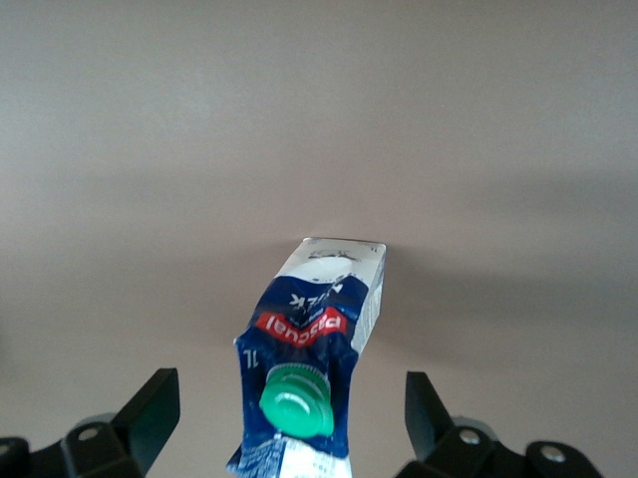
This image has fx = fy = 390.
### How far is the green cap located at (x=295, y=397) from the end of the gripper fingers?
0.3 inches

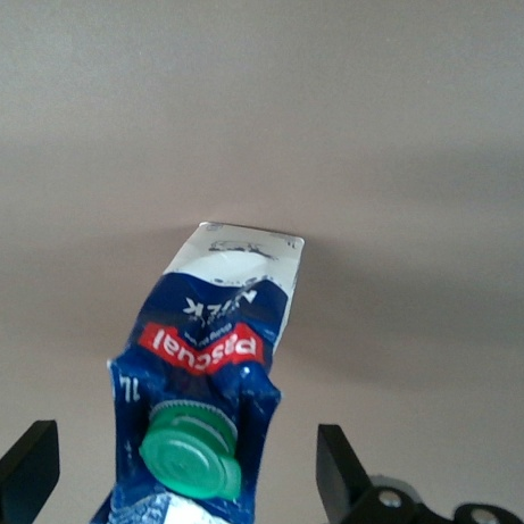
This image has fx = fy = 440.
### How far is the green cap located at (x=189, y=443) from the end of the gripper fingers?
1.3 inches

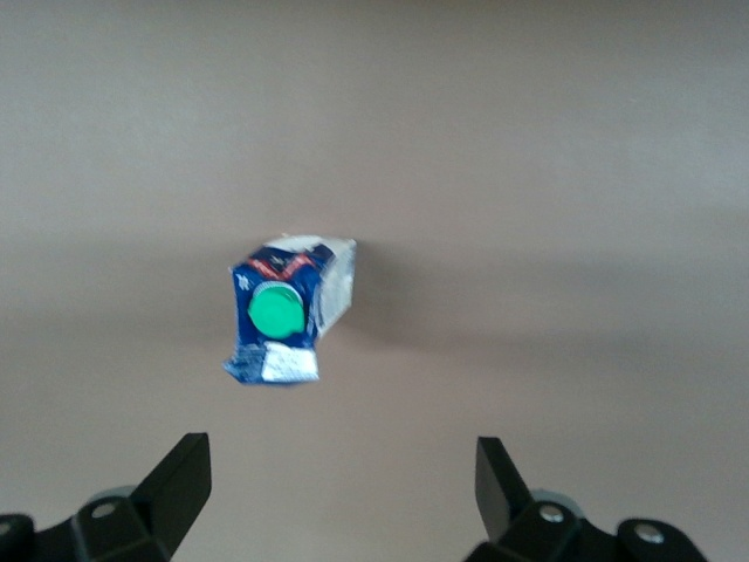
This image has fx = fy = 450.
### How far is the green cap located at (x=276, y=310) from the end of the gripper fingers?
5.1 inches

